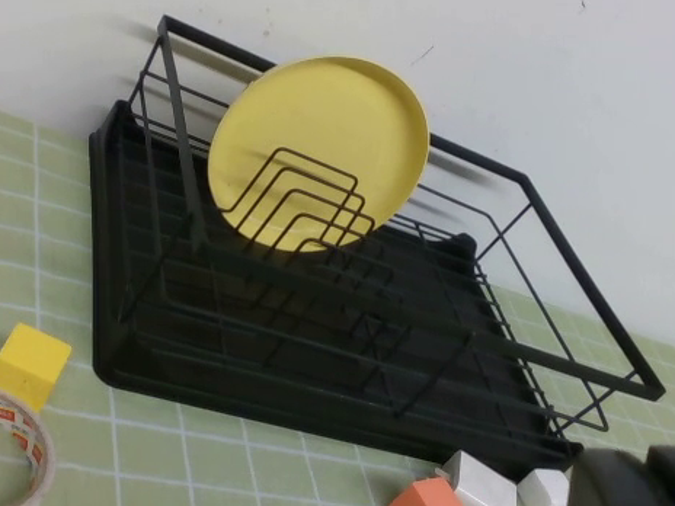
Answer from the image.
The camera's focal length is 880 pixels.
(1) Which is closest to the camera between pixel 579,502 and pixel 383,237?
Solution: pixel 579,502
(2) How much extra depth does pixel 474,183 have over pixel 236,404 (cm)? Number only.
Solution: 33.3
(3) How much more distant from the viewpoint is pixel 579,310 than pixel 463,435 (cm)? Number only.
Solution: 40.0
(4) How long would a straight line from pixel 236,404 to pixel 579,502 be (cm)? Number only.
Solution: 50.4
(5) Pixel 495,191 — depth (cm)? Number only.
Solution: 94.2
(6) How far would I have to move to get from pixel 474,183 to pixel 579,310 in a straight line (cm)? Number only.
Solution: 26.2
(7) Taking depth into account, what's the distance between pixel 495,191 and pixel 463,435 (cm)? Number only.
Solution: 33.3
